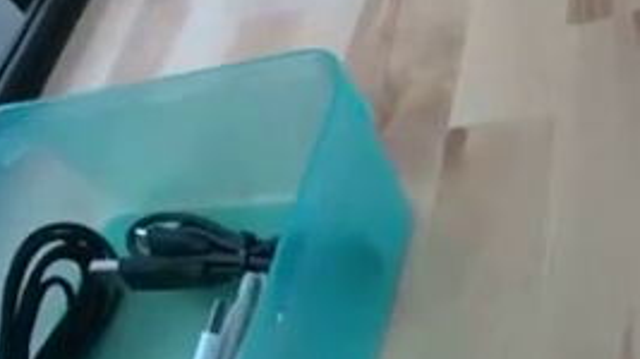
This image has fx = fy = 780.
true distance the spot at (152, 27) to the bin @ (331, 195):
285 millimetres
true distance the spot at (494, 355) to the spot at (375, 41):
185 millimetres
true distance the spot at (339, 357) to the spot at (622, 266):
110 millimetres
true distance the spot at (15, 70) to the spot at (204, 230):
226 millimetres
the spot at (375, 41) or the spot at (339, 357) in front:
The spot at (339, 357)
